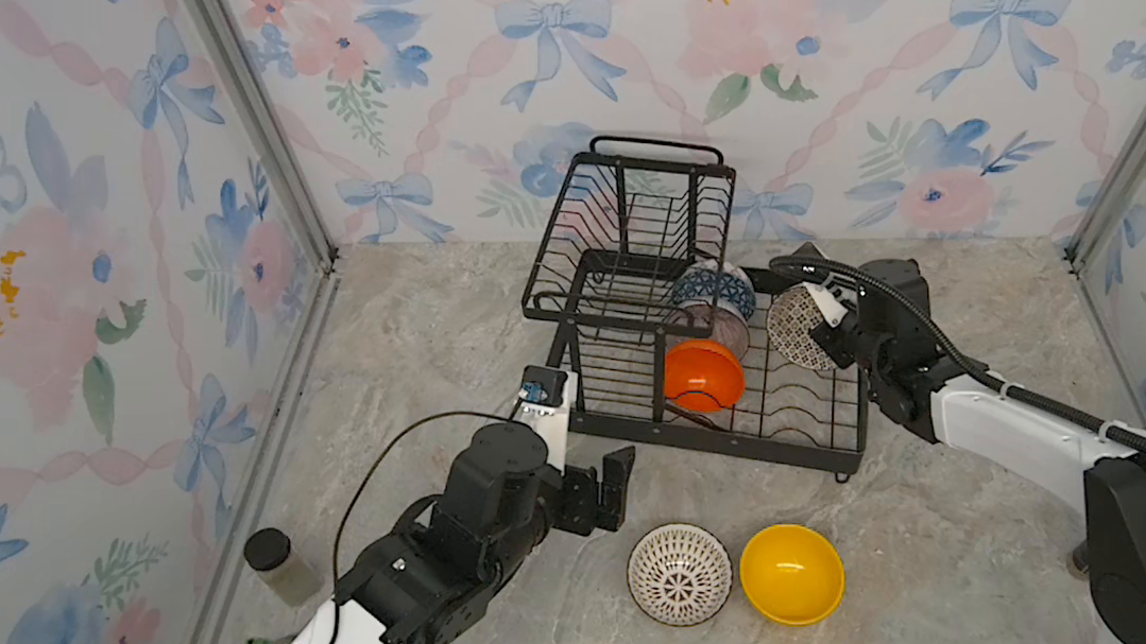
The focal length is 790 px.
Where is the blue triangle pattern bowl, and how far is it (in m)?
(718, 281), 1.112 m
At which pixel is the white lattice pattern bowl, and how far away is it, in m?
(679, 569), 0.896 m
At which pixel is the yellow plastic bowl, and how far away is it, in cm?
(792, 575), 86.9 cm
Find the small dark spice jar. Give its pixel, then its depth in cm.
(267, 549), 82.3 cm
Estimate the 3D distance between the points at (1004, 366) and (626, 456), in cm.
64.7
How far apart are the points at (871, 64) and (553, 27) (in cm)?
41.1
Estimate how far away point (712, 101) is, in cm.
106.9
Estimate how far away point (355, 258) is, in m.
1.232
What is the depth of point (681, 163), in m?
0.990
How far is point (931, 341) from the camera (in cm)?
67.2
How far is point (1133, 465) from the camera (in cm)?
52.9
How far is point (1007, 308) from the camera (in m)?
1.167
